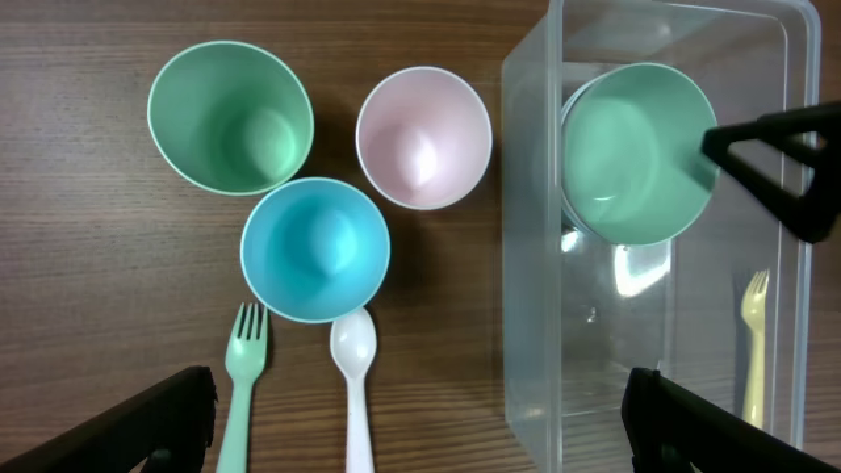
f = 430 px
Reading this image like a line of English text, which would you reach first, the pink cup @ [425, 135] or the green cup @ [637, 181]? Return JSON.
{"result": "the pink cup"}
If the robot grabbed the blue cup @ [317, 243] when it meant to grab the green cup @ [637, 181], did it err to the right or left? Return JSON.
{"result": "left"}
